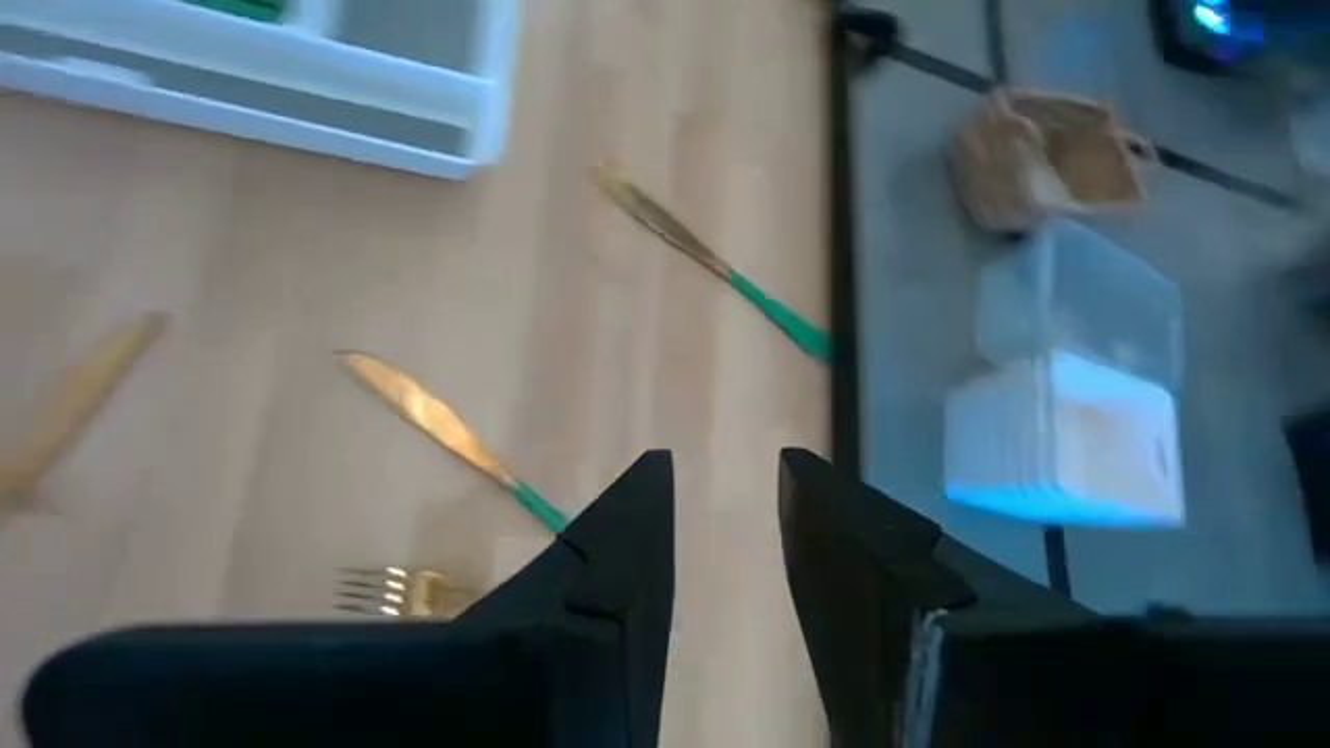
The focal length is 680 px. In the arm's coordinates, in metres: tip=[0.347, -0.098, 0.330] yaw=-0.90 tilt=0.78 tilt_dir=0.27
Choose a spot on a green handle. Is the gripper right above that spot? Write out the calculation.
Green handle: pixel (811, 339)
Going straight down, the gripper lands at: (479, 575)
Gap right in the picture ≈ 0.236 m
Gap up in the picture ≈ 0.183 m
Picture right, in the arm's axes = (cos(yaw), sin(yaw)) = (cos(-0.90), sin(-0.90)) = (0.622, -0.783)
Picture up, in the arm's axes = (-sin(yaw), cos(yaw)) = (0.783, 0.622)
Move = gap right * picture right + gap up * picture up = 0.236 * (0.622, -0.783) + 0.183 * (0.783, 0.622) = (0.290, -0.071) m
Target = tip + move = (0.347, -0.098) + (0.290, -0.071) = (0.637, -0.169) m
Length of the move = sqrt(0.290^2 + (-0.071)^2) = 0.299 m
Lined up (within 0.02 m)? 0.299 >= 0.02, so no
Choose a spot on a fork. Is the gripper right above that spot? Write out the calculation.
Fork: pixel (381, 591)
Going straight down, the gripper lands at: (479, 575)
Gap right in the picture ≈ -0.053 m
Gap up in the picture ≈ -0.010 m
Picture right, in the arm's axes = (cos(yaw), sin(yaw)) = (cos(-0.90), sin(-0.90)) = (0.622, -0.783)
Picture up, in the arm's axes = (-sin(yaw), cos(yaw)) = (0.783, 0.622)
Move = gap right * picture right + gap up * picture up = -0.053 * (0.622, -0.783) + (-0.010) * (0.783, 0.622) = (-0.041, 0.035) m
Target = tip + move = (0.347, -0.098) + (-0.041, 0.035) = (0.306, -0.063) m
Length of the move = sqrt((-0.041)^2 + 0.035^2) = 0.054 m
Lined up (within 0.02 m)? 0.054 >= 0.02, so no
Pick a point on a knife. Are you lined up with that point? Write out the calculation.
Knife: pixel (630, 198)
Going straight down, the gripper lands at: (479, 575)
Gap right in the picture ≈ 0.083 m
Gap up in the picture ≈ 0.272 m
Picture right, in the arm's axes = (cos(yaw), sin(yaw)) = (cos(-0.90), sin(-0.90)) = (0.622, -0.783)
Picture up, in the arm's axes = (-sin(yaw), cos(yaw)) = (0.783, 0.622)
Move = gap right * picture right + gap up * picture up = 0.083 * (0.622, -0.783) + 0.272 * (0.783, 0.622) = (0.265, 0.104) m
Target = tip + move = (0.347, -0.098) + (0.265, 0.104) = (0.612, 0.006) m
Length of the move = sqrt(0.265^2 + 0.104^2) = 0.285 m
Lined up (within 0.02 m)? 0.285 >= 0.02, so no
